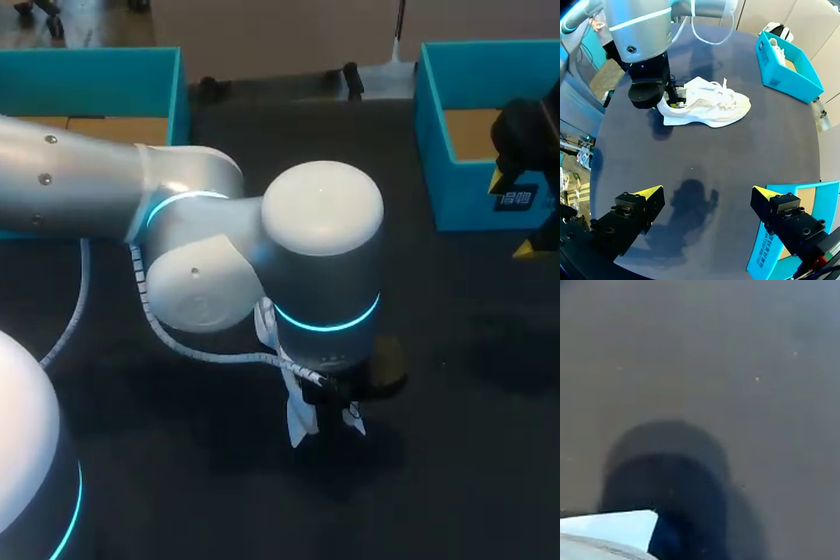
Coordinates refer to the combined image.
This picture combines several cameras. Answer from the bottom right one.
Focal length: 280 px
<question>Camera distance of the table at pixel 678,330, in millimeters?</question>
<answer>Estimated at 182 millimeters.</answer>
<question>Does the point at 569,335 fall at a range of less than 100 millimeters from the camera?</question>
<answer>no</answer>
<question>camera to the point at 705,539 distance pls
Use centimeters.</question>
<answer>Depth: 14.1 centimeters.</answer>
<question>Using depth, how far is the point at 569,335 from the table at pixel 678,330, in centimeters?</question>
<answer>Roughly 7.1 centimeters.</answer>
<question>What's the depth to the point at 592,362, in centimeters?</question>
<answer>About 16.6 centimeters from the camera.</answer>
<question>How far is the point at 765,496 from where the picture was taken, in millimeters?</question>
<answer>Its depth is about 154 millimeters.</answer>
